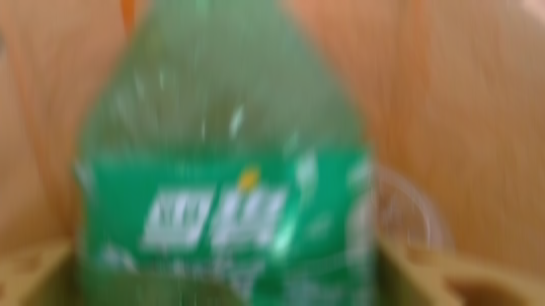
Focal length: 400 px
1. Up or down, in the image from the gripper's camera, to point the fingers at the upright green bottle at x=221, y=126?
up
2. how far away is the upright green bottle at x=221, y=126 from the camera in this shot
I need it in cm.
8 centimetres
